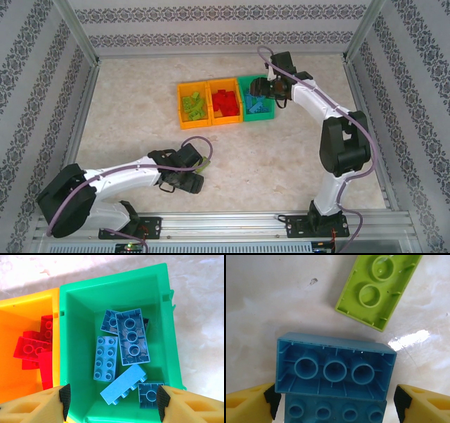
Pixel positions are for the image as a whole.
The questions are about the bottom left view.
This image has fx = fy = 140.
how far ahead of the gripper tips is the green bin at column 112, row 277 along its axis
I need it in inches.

I'd say 3.5in.

